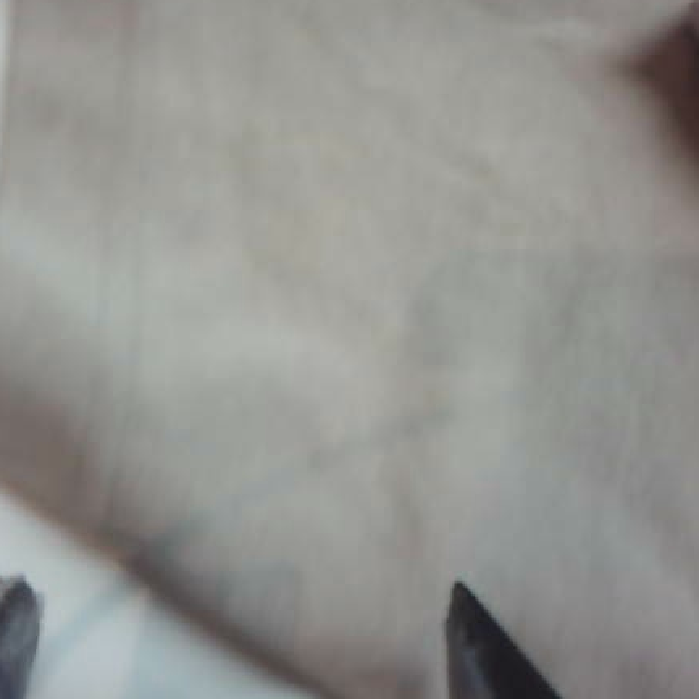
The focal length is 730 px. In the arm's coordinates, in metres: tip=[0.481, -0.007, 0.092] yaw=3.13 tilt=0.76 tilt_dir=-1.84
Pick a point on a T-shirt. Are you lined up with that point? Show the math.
T-shirt: at (344, 247)
Where the gripper would land if it went straight down: (198, 564)
Error right in the image: about 0.027 m
Error up in the image: about 0.065 m
Image right, in the arm's axes = (cos(yaw), sin(yaw)) = (cos(3.13), sin(3.13)) = (-1.000, 0.012)
Image up, in the arm's axes = (-sin(yaw), cos(yaw)) = (-0.012, -1.000)
Move = error right * image right + error up * image up = 0.027 * (-1.000, 0.012) + 0.065 * (-0.012, -1.000) = (-0.028, -0.065) m
Target = tip + move = (0.481, -0.007) + (-0.028, -0.065) = (0.453, -0.072) m
Length of the move = sqrt((-0.028)^2 + (-0.065)^2) = 0.071 m
Lined up (within 0.02 m)? 0.071 >= 0.02, so no
